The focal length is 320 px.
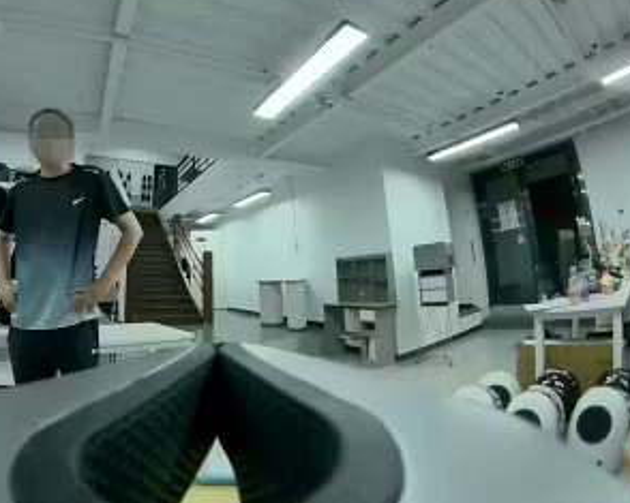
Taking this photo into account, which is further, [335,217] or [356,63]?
[335,217]

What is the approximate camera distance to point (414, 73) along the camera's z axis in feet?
9.63

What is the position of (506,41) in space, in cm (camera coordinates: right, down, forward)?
(186.9, -176.4, 250.6)

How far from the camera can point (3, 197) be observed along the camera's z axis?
6.141 feet

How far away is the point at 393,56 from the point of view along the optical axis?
2419 millimetres

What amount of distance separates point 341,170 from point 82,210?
12.986 ft

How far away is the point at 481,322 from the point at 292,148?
4096 millimetres

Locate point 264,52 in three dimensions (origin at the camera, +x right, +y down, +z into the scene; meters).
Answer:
(-0.344, -1.626, 2.310)

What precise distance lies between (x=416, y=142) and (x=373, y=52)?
226.9 centimetres

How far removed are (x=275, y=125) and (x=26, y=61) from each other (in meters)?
2.79

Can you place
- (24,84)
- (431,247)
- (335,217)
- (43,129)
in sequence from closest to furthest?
1. (43,129)
2. (24,84)
3. (431,247)
4. (335,217)

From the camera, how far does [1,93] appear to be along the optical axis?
6.287 ft

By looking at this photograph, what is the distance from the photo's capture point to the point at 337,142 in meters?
4.41

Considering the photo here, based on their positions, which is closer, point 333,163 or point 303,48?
point 303,48

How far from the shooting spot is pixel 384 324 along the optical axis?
13.172 ft

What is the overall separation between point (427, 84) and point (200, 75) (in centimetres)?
233.9

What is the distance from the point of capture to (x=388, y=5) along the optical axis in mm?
1971

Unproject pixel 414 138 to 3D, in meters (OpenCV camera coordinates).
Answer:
(1.484, -1.567, 4.549)

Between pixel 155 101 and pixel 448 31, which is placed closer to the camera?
pixel 448 31

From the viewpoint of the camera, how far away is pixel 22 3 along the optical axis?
1130 mm

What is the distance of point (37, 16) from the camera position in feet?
4.20

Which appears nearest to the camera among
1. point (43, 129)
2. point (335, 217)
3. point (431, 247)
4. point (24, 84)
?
point (43, 129)

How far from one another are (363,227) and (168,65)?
3152mm
